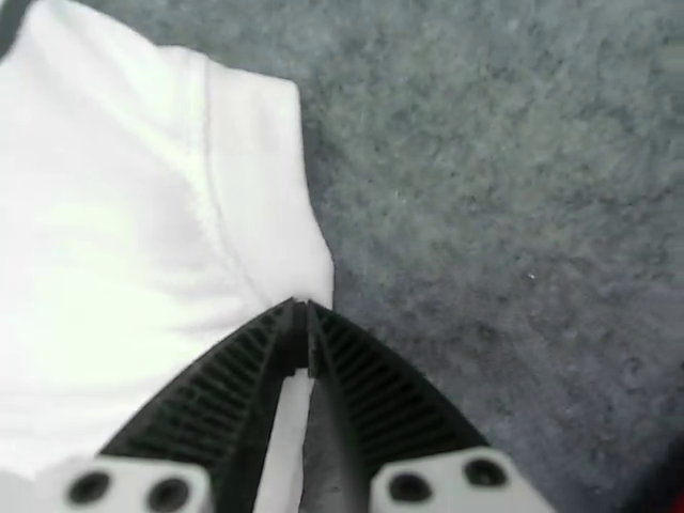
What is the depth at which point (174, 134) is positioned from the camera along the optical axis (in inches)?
4.32

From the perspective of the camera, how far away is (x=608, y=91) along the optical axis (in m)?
0.111

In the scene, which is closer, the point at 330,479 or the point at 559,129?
the point at 559,129

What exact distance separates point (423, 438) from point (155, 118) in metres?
0.087

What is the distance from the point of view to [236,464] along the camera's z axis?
3.32 inches

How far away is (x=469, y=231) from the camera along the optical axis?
0.401ft

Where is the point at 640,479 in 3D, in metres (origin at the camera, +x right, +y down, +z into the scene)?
(0.094, 0.071, 0.150)

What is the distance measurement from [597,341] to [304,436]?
0.086 meters

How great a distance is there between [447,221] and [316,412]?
0.065 meters

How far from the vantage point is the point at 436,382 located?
0.451 feet

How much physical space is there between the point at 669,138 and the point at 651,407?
0.078 metres

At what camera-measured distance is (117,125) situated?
0.362 ft

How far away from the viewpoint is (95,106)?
0.109 meters

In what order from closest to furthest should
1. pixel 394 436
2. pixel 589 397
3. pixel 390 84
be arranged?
pixel 394 436 → pixel 390 84 → pixel 589 397

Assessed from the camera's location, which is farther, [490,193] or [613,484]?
[613,484]

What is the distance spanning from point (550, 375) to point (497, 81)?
3.21 inches

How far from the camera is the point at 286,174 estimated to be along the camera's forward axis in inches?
4.55

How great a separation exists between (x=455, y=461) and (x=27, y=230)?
0.112 meters

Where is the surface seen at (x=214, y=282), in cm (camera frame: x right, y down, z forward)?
(-3.1, 0.8, 12.5)

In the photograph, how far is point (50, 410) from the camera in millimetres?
135

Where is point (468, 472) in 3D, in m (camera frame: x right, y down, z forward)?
(0.021, 0.035, 0.077)

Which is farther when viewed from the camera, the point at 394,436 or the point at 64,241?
the point at 64,241

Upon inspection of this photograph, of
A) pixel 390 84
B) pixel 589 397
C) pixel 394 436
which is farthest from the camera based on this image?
pixel 589 397
